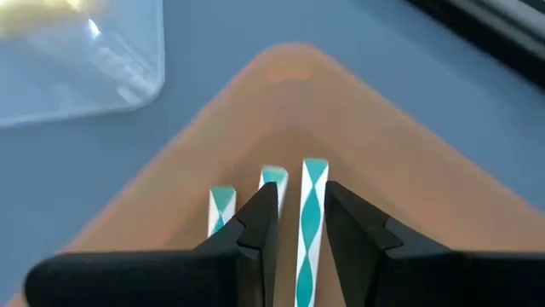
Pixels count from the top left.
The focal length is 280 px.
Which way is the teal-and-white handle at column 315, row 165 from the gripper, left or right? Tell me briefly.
Right, that's it.
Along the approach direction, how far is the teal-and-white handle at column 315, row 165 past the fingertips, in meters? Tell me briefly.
0.050 m in the pointing direction.
